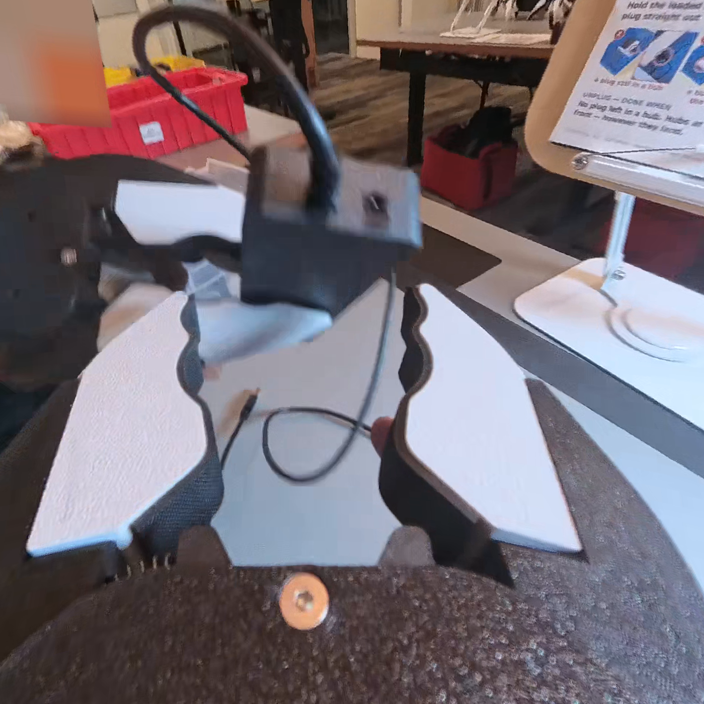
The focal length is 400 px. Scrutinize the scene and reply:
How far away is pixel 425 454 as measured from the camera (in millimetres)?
77

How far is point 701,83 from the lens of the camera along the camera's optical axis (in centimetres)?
29.6

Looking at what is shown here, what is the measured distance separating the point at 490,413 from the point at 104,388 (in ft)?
0.264

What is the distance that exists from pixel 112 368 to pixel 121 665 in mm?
60

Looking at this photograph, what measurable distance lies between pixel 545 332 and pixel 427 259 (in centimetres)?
17.7

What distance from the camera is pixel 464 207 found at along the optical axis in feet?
6.830

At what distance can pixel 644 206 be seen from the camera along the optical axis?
1505mm

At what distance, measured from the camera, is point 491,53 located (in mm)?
1508

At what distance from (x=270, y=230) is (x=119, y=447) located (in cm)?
5.9

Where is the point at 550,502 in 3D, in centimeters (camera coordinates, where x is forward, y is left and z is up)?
(7.1, -3.1, -2.4)

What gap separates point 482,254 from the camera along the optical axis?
0.544 metres

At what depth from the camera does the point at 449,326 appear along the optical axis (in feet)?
0.362

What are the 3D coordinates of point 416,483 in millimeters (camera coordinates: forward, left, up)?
(73, -10, -22)

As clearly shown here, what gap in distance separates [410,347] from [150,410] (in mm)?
64

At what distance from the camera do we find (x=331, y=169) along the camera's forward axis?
0.088 meters

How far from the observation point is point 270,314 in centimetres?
15.7

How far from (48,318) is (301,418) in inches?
10.04

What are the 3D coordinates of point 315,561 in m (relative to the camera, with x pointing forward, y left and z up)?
(0.292, 0.027, -0.144)
